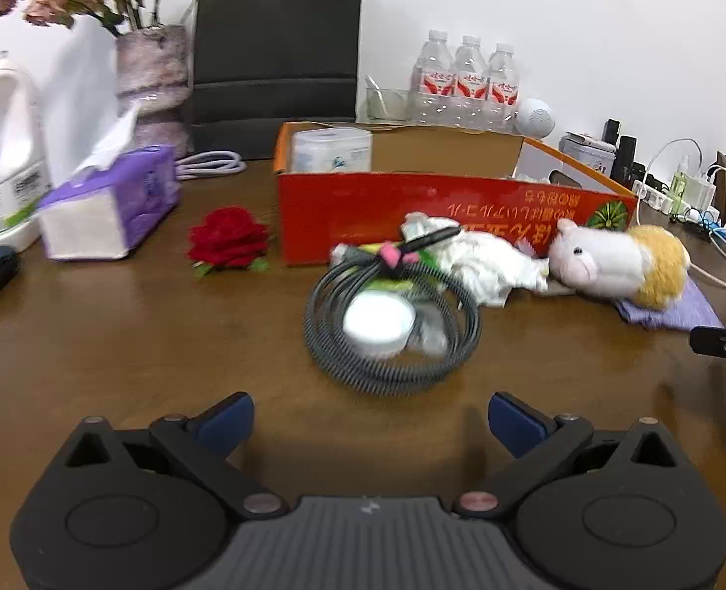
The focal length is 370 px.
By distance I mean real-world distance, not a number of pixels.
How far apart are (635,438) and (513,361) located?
129mm

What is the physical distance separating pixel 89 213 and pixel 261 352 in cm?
20.3

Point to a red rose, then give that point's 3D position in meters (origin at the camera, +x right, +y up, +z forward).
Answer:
(227, 240), at (-0.097, 0.039, 0.249)

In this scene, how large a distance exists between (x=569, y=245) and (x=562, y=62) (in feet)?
1.946

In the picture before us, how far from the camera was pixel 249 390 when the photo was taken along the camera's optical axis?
0.172 metres

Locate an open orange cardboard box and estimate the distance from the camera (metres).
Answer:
(424, 206), 0.249 metres

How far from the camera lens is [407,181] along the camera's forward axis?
235mm

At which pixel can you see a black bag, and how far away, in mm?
(274,56), 448 mm

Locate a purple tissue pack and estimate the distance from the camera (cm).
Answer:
(111, 204), 23.9 cm

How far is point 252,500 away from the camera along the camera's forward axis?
0.060 m

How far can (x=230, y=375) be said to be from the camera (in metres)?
0.179

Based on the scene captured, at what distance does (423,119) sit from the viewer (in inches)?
23.21

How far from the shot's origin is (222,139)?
50.0 centimetres

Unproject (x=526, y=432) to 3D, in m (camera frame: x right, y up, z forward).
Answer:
(0.051, -0.043, 0.102)

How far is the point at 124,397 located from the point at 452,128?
45.8cm

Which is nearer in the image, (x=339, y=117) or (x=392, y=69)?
(x=339, y=117)

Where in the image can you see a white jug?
(7, 146)

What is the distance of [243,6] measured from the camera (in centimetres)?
39.8

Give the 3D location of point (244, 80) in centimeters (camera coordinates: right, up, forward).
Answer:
(-17.6, 31.6, 46.0)

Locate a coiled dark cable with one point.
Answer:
(382,378)

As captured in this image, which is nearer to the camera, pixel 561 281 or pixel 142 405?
pixel 142 405

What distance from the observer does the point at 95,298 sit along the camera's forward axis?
0.738 feet

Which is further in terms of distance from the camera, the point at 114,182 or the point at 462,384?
the point at 114,182
